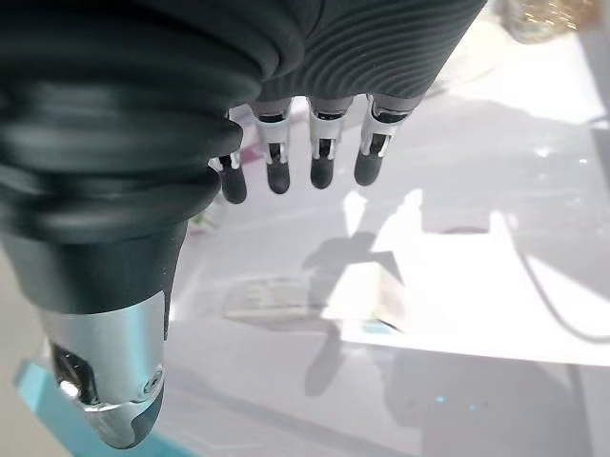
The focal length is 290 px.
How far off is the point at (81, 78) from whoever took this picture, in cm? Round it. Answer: approximately 3 cm
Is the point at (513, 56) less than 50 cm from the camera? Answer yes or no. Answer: yes
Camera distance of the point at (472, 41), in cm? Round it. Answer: approximately 24 cm
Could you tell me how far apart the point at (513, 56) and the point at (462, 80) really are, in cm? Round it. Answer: approximately 4 cm
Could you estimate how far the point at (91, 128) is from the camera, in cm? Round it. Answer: approximately 4 cm
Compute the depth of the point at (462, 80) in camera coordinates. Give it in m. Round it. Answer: approximately 0.25 m
